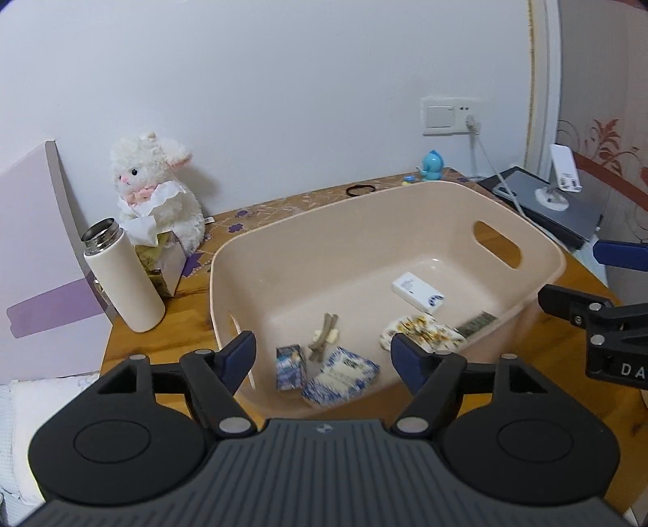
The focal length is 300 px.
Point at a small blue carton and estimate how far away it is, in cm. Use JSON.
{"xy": [290, 367], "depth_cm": 27.6}
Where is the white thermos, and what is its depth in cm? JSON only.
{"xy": [122, 276], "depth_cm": 31.0}
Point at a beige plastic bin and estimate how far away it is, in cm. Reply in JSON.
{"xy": [539, 243], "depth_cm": 24.5}
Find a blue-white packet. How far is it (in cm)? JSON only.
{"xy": [342, 379], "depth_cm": 26.2}
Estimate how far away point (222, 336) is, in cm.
20.2
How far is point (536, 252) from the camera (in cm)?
25.0
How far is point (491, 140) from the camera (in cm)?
68.0
